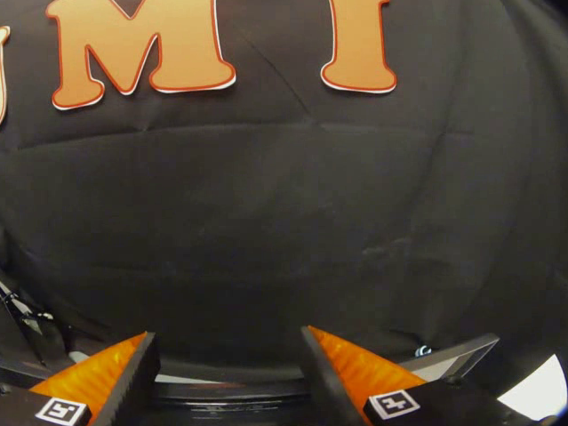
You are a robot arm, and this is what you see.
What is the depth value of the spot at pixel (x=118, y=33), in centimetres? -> around 40 centimetres
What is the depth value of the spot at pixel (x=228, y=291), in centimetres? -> around 77 centimetres
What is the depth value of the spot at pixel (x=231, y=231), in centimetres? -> around 67 centimetres
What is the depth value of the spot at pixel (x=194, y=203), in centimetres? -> around 62 centimetres
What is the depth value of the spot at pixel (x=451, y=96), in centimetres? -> around 56 centimetres
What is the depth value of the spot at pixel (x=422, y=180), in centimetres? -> around 66 centimetres
